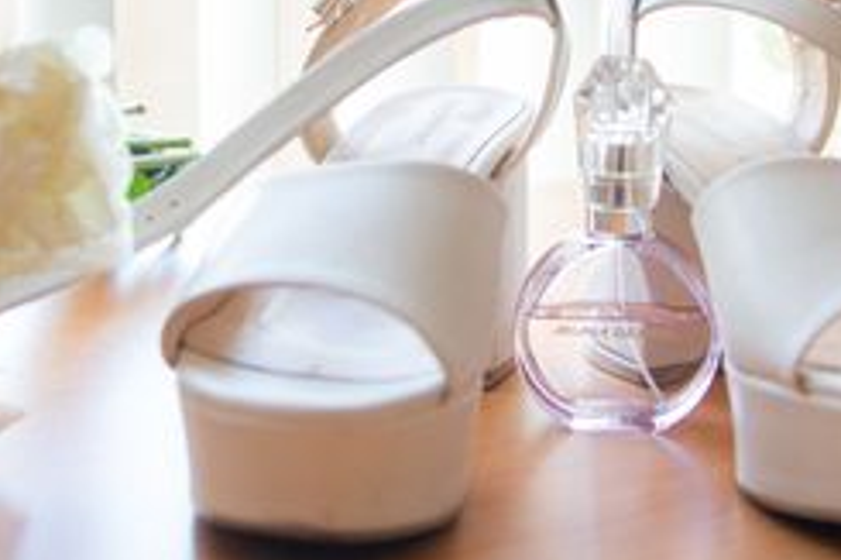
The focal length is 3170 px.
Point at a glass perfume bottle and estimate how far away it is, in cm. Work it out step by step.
Pixel: (619, 276)
Edges: (616, 431), (623, 56)
Span in pixels = √((623 - 616)² + (431 - 56)²) = 375 px
True span ≈ 11.8 cm
Depth = focal length × true span / span in pixels = 3170 × 11.8 / 375 = 99.7 cm
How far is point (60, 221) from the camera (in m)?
0.90
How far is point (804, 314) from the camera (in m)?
0.88
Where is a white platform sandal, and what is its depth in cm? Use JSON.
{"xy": [355, 273], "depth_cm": 87.5}
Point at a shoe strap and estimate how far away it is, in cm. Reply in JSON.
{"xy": [341, 84], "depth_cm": 101.2}
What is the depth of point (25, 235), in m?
0.89
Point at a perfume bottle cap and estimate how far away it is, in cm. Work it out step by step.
Pixel: (623, 135)
Edges: (623, 56), (623, 211)
Span in pixels = 211 - 56 = 155 px
True span ≈ 4.7 cm
Depth = focal length × true span / span in pixels = 3170 × 4.7 / 155 = 96.1 cm
